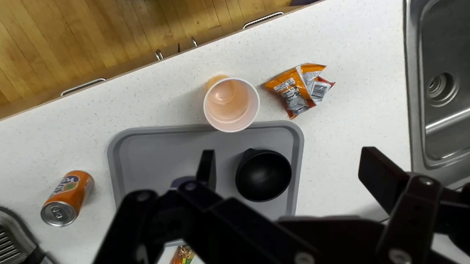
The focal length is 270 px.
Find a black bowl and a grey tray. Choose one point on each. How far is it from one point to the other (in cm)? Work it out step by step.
Black bowl: at (263, 175), depth ≈ 60.7 cm
Grey tray: at (154, 153), depth ≈ 55.8 cm
Difference across the image ≈ 23.8 cm
Depth difference = 60.7 - 55.8 = 4.9 cm
Total distance = sqrt(difference across the image^2 + depth difference^2) = sqrt(23.8^2 + 4.9^2) = 24.3 cm
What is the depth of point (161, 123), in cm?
54.0
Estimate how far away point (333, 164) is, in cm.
66.5
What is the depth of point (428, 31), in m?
0.587
